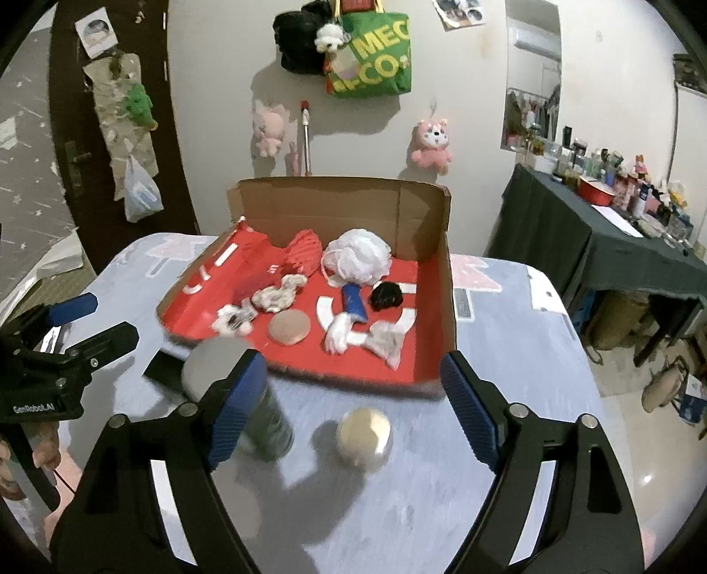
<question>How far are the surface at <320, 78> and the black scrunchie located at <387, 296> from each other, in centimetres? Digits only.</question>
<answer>112.9</answer>
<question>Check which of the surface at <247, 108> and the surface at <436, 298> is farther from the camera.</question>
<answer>surface at <247, 108></answer>
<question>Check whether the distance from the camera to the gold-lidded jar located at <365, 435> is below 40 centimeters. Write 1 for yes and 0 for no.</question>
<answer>1</answer>
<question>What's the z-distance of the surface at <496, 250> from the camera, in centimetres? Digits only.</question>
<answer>126.3</answer>
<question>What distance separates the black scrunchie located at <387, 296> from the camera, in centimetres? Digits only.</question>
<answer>35.5</answer>
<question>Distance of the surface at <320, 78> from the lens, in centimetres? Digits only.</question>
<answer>96.8</answer>
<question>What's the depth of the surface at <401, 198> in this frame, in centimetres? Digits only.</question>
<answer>39.6</answer>
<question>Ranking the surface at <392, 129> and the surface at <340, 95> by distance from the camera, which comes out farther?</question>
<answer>surface at <392, 129></answer>
